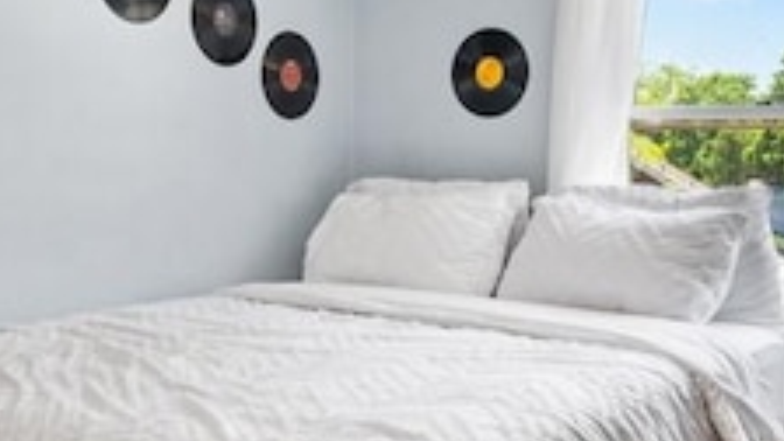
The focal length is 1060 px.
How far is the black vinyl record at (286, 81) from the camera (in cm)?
384.7
